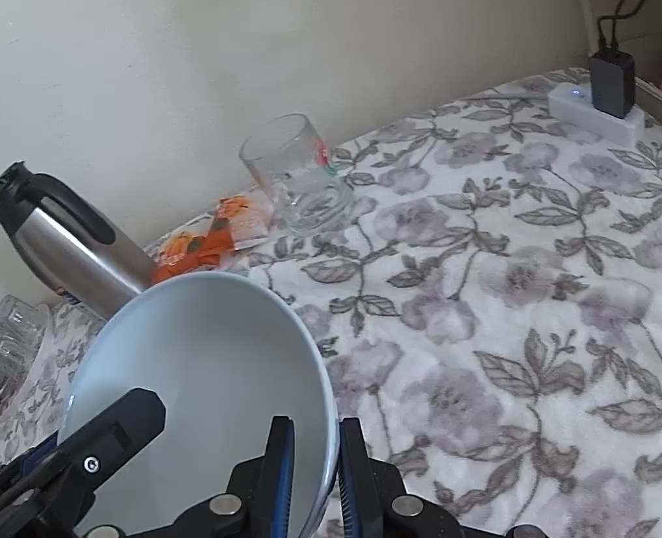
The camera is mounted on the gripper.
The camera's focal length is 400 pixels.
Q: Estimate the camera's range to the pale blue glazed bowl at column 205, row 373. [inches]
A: 6.0 in
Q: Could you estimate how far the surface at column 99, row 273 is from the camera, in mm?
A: 453 mm
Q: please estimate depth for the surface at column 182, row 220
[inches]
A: 25.0 in
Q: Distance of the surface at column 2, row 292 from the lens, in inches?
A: 26.0 in
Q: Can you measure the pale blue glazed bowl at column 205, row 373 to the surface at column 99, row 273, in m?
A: 0.392 m
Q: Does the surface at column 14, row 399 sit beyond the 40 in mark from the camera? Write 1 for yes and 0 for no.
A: 0
